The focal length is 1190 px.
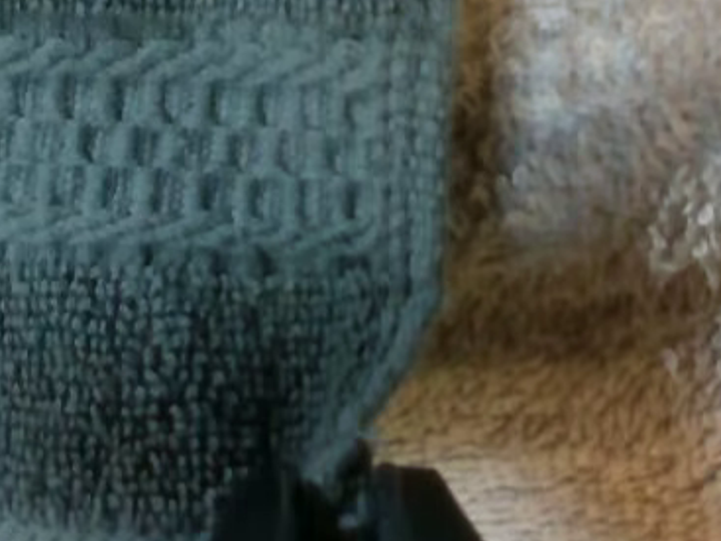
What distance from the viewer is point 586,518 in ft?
0.512

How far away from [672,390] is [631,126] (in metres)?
0.032

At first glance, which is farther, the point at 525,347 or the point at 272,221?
the point at 525,347

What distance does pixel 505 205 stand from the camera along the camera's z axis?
147mm

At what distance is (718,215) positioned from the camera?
14.1 cm

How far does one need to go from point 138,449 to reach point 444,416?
0.043 metres

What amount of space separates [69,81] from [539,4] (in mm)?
55

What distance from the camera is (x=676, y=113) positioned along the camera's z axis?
0.140 meters

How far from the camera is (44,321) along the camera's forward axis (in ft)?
0.444

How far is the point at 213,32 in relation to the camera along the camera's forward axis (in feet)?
0.428

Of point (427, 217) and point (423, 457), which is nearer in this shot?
point (427, 217)

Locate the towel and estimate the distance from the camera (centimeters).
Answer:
(26, 172), 13.4 centimeters

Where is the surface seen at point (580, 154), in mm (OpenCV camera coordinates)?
(26, -14, 143)

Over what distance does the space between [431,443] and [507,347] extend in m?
0.017

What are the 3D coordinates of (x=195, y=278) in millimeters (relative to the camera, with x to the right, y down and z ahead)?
(-18, 1, 129)

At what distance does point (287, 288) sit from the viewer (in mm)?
126

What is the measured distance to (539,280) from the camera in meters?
0.149
